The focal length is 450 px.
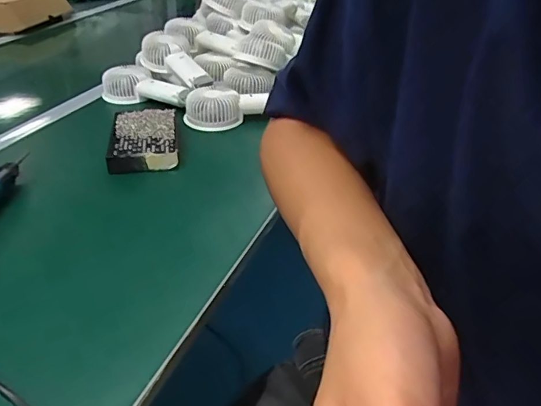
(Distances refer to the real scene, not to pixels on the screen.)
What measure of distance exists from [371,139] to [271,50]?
475 mm

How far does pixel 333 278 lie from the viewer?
0.747 feet

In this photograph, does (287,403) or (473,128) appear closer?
(473,128)

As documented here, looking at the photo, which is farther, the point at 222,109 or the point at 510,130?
the point at 222,109

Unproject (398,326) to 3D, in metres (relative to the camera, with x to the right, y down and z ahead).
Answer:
(0.051, 0.049, 0.186)

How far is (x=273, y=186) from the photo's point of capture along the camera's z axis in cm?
35.8

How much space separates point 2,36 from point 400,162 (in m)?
1.072

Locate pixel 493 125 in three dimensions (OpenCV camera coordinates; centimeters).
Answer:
(10.4, -3.6, 22.1)

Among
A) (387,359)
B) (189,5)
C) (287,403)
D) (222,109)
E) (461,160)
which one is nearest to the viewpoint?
(387,359)

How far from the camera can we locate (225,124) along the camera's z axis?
0.658 meters

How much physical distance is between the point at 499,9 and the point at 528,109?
1.81 inches

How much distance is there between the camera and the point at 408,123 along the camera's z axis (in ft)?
0.867

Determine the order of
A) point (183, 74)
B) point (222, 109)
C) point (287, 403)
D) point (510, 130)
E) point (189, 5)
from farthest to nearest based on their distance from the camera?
point (189, 5)
point (183, 74)
point (222, 109)
point (287, 403)
point (510, 130)

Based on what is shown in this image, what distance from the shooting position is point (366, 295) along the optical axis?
20.5 cm

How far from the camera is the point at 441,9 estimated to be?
23.3 cm

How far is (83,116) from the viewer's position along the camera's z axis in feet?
2.304

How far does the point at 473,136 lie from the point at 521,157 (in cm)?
2.4

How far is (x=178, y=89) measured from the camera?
2.286ft

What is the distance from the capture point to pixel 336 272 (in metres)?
0.230

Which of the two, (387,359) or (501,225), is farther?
(501,225)

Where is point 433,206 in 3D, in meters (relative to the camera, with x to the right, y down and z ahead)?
(0.092, 0.002, 0.265)

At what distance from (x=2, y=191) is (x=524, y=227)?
1.609 ft

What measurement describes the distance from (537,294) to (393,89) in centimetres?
13.0
